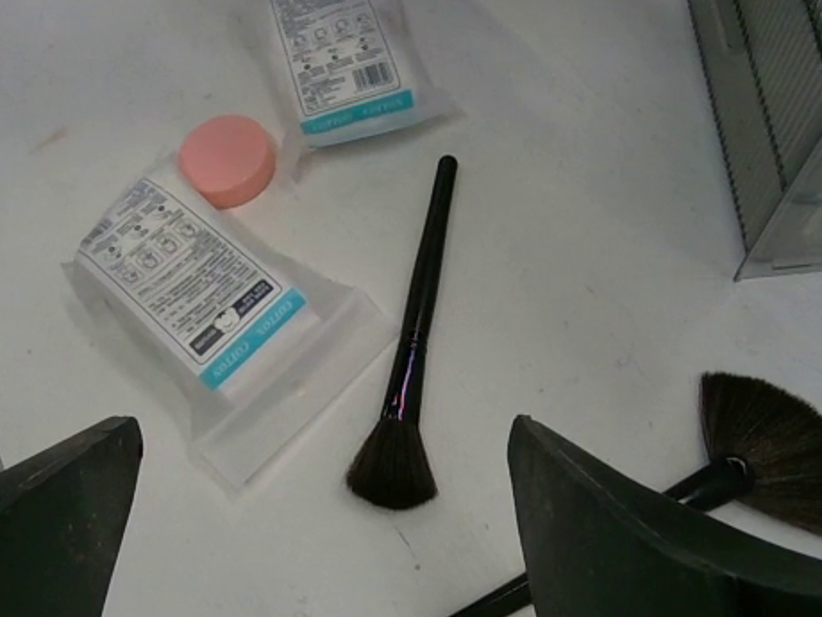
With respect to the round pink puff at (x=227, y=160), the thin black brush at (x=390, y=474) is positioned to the right in the frame.
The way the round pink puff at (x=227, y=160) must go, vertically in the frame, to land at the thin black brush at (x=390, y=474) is down.
